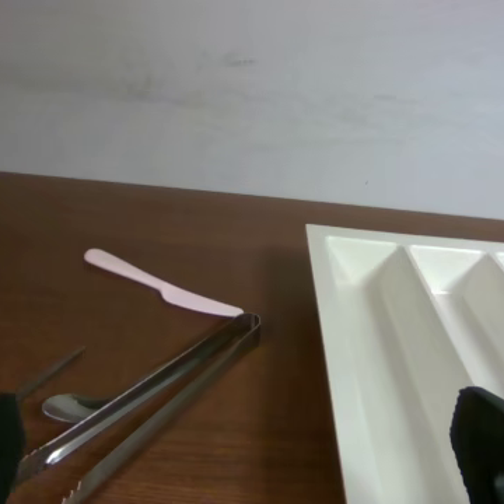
| wrist-cam gripper alignment to the metal utensil handle seen at (109, 464) | 0.075 m to the left and 0.151 m down. |
| the white plastic knife seen at (181, 298) left or right of hand | Left. |
| TCP to the metal utensil handle seen at (109, 464) along tool axis | 0.109 m. |
| end effector approach offset of the white plastic knife seen at (181, 298) | 0.277 m. |
